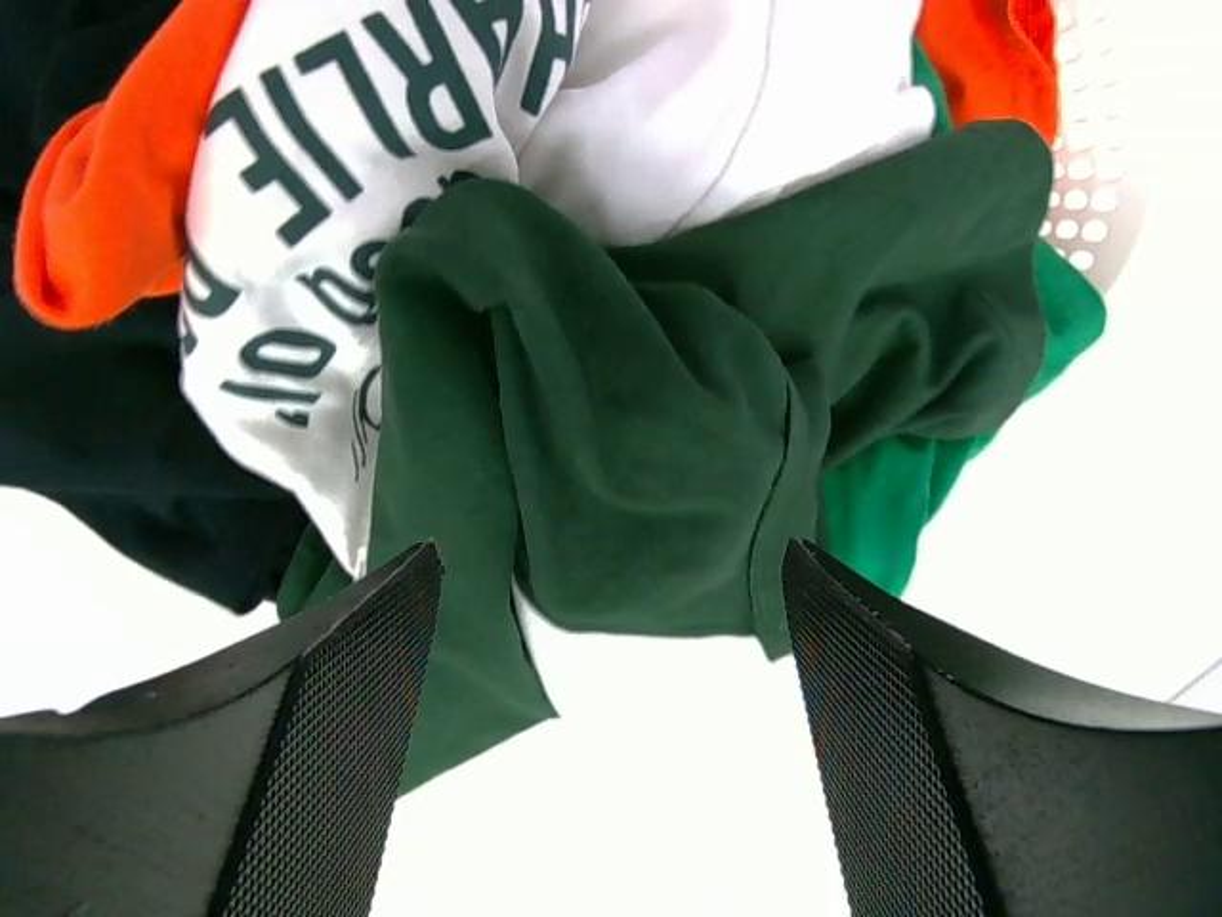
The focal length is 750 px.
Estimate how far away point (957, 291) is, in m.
0.243
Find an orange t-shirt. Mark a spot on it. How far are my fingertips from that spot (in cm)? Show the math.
Where the fingertips would meet: at (608, 553), depth ~ 14.9 cm
Orange t-shirt: at (100, 247), depth ~ 13.7 cm
Forward = object depth - fingertip depth = 13.7 - 14.9 = -1.2 cm
Right of the fingertips ~ -9.4 cm
Down from the fingertips ~ -5.8 cm
Straight-line distance = sqrt(forward**2 + right**2 + down**2) = sqrt((-1.2)**2 + (-9.4)**2 + (-5.8)**2) = 11.1 cm
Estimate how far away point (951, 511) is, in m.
0.416
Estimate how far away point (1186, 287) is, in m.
0.400
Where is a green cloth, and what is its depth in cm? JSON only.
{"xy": [613, 425], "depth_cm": 16.9}
